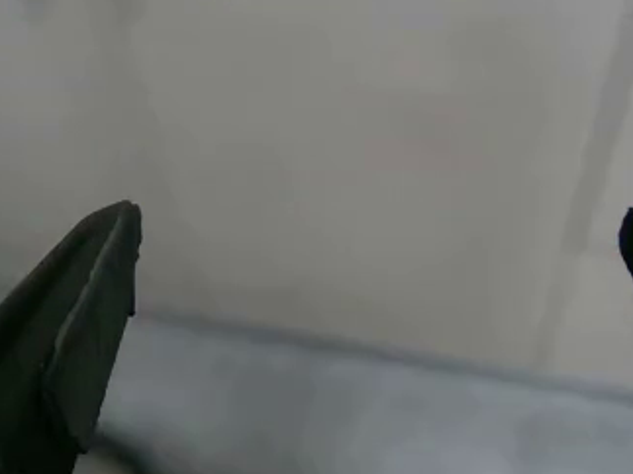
### Camera distance of the point at (x=486, y=467)? (Unit: mm) No need to be exact. Return JSON.
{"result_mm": 658}

### Could you estimate how far the point at (x=318, y=375) is from the camera? (Unit: mm) No need to be exact. Return JSON.
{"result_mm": 741}

### The point at (x=294, y=153) — depth? (Unit: mm) No need to be exact. Return JSON.
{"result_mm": 505}

### Please identify which of the point at (x=494, y=61) and the point at (x=312, y=300) is nearest the camera. Return JSON.
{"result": "point at (x=494, y=61)"}

### How far is the point at (x=402, y=300) from where the picture was taken? (Unit: mm) No need to be exact. Return JSON.
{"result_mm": 603}

